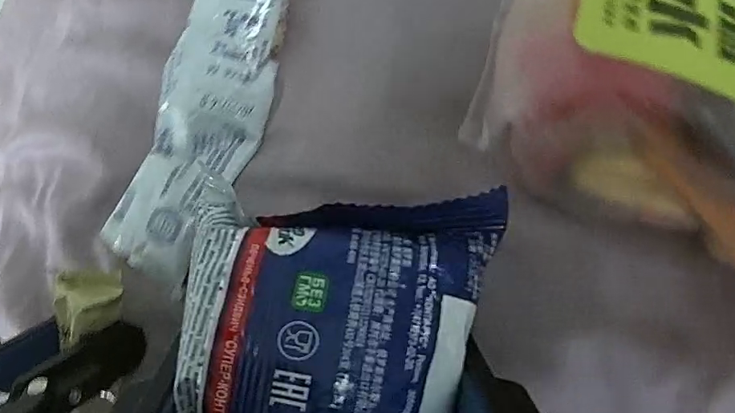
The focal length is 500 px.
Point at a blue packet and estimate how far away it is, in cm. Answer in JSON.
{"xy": [325, 329], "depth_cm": 8.9}
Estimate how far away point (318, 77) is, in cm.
16.0
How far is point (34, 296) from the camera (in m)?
0.212
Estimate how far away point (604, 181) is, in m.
0.094
